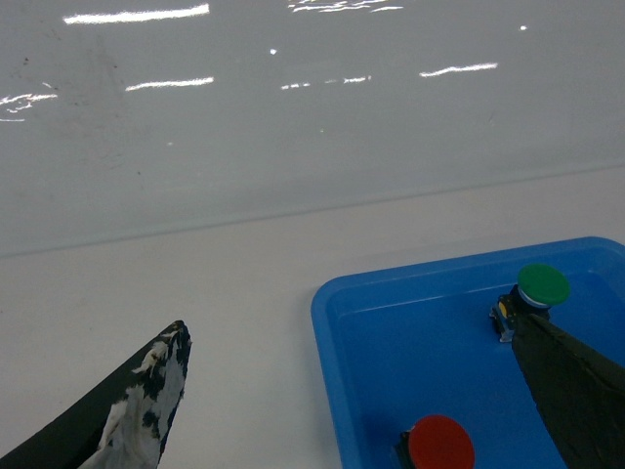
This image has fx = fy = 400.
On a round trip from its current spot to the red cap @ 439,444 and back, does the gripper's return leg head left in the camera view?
yes
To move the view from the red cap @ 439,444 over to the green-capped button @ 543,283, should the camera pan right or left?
right
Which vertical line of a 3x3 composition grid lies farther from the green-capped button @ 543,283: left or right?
left
